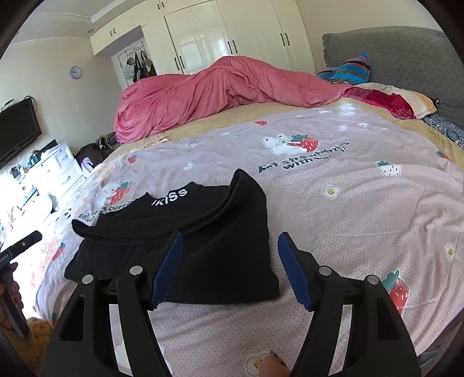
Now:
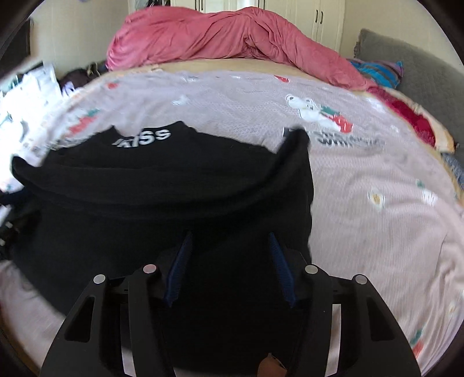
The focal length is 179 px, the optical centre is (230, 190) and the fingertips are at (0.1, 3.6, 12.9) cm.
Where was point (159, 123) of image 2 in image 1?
[178, 185]
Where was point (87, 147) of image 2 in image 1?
[132, 209]
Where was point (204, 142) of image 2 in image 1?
[208, 192]
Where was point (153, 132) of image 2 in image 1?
[176, 192]
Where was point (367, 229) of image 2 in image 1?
[320, 214]
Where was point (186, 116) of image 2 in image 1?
[195, 177]
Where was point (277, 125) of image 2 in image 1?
[255, 167]
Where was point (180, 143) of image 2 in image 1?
[194, 196]
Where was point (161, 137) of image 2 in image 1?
[182, 194]
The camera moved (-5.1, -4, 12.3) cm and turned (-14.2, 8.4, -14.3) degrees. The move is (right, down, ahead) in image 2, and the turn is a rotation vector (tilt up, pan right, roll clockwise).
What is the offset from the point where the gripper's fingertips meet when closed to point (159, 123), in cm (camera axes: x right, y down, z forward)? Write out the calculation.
Match in image 1: (178, 185)
Lens distortion: too large to triangulate
Depth by eye ~ 26.2 cm
Right of the camera ~ -11.8 cm
Down from the camera ~ -11.0 cm
Offset = (right, down, depth) - fingertips = (-11.8, -11.0, 26.2) - (0.1, 3.6, 12.9) = (-11.9, -14.6, 13.3) cm
Is that point where the fingertips would close? no
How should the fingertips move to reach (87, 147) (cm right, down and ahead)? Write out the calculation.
Match in image 1: (132, 209)
Lens distortion: too large to triangulate
Depth by eye ~ 21.1 cm
Right of the camera ~ -22.9 cm
Down from the camera ~ -6.9 cm
Offset = (right, down, depth) - fingertips = (-22.9, -6.9, 21.1) - (0.1, 3.6, 12.9) = (-23.0, -10.5, 8.2) cm
Is that point where the fingertips would close? no
